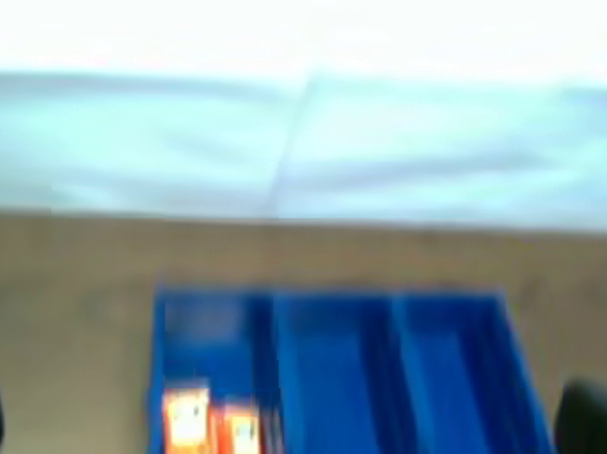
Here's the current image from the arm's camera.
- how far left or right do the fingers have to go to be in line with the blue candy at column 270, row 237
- No blue candy in view, so I can't say.
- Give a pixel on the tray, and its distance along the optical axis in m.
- column 331, row 408, 0.489 m
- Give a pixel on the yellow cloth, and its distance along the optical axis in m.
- I don't see any yellow cloth in this image.
